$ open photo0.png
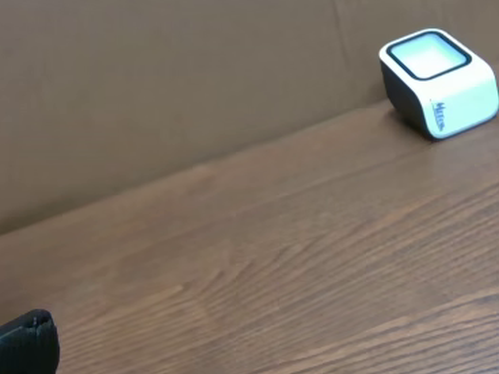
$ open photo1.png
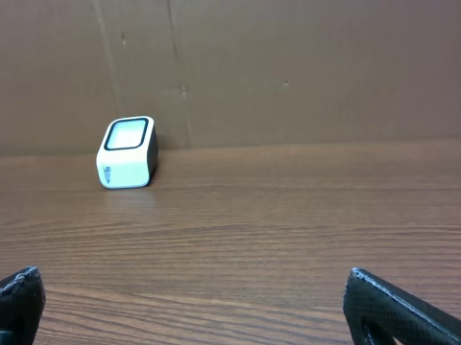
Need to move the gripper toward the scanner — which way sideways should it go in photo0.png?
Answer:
Right
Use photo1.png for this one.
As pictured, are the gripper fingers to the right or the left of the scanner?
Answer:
Right
